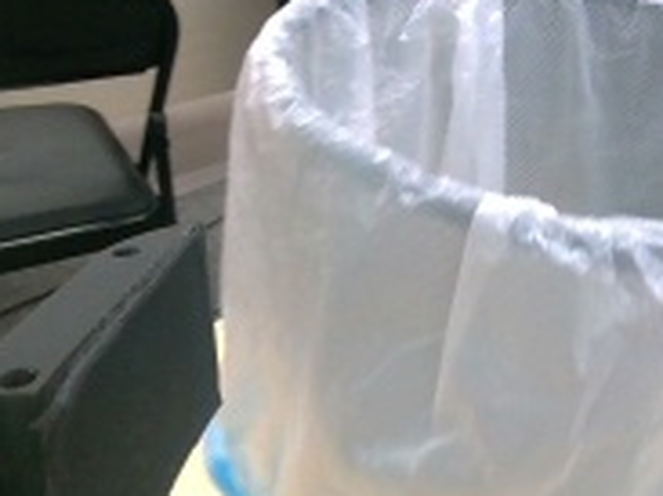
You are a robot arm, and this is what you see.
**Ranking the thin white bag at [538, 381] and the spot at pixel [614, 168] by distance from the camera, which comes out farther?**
It's the spot at pixel [614, 168].

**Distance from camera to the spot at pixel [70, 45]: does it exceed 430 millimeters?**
yes

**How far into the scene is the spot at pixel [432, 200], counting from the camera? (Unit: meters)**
The depth is 0.183 meters.

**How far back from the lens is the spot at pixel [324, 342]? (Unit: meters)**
Roughly 0.218 meters from the viewpoint.

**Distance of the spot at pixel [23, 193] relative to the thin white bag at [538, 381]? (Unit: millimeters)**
approx 1092 millimeters

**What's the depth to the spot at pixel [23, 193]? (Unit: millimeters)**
It's 1161 millimeters away.

